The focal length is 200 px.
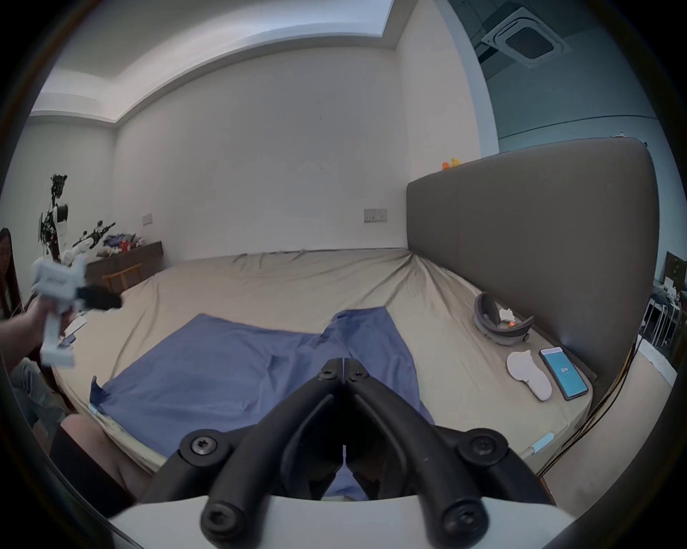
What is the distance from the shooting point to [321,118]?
122.4 cm

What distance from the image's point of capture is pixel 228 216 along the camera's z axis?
1.423 m

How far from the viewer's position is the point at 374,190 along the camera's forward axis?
1410 millimetres

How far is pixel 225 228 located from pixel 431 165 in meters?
1.571

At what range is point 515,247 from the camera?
45.8 centimetres

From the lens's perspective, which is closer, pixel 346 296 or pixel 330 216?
pixel 346 296

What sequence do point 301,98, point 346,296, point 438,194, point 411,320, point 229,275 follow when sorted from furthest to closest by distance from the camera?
point 301,98 → point 229,275 → point 438,194 → point 346,296 → point 411,320

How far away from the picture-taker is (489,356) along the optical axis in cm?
34.7

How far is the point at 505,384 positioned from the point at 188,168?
223.0 cm

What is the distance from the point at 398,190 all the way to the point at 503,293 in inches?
44.35

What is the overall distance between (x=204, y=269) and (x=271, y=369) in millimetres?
1145

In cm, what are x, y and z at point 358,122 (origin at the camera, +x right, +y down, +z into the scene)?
(11.3, -114.3, 124.0)

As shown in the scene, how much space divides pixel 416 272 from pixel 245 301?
29.37 inches

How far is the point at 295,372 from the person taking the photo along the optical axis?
35.9 centimetres

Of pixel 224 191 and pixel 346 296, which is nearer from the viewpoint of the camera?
pixel 346 296

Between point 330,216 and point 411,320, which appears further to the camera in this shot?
point 330,216

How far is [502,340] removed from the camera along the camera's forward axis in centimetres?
36.9

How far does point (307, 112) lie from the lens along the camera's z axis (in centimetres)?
120.4

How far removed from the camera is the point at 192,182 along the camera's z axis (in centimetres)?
130.4

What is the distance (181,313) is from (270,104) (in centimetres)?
159.2

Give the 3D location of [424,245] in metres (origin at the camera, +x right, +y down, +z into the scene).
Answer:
(0.494, -0.177, 1.165)

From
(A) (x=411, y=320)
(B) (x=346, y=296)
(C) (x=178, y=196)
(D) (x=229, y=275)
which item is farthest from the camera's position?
(C) (x=178, y=196)

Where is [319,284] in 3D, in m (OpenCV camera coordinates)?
(-0.100, 0.039, 0.831)
